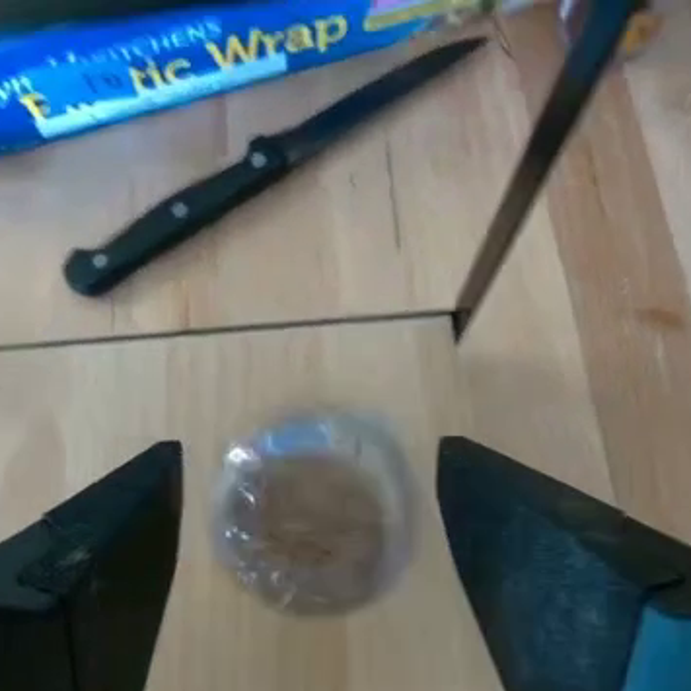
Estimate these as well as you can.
In the wrist cam, what up/down offset separates the end effector's pointing axis from the black-handled knife @ 254,166? Answer in cm.
The up/down move of the end effector in its own frame that lines it up with the black-handled knife @ 254,166 is 3.9 cm up.
Is the black-handled knife @ 254,166 located at the right of the gripper, in this picture? Return a boolean.
false
What's the z-distance of the black-handled knife @ 254,166 from the camera? Answer in cm.
The black-handled knife @ 254,166 lies at roughly 27.2 cm from the camera.
